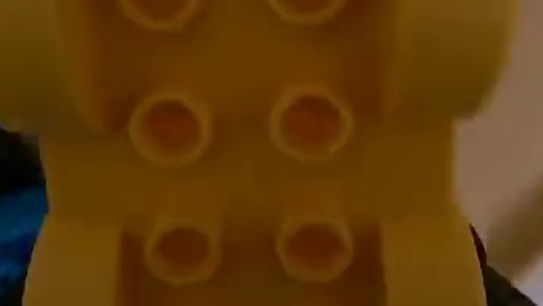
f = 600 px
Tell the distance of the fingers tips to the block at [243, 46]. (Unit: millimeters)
46 millimeters
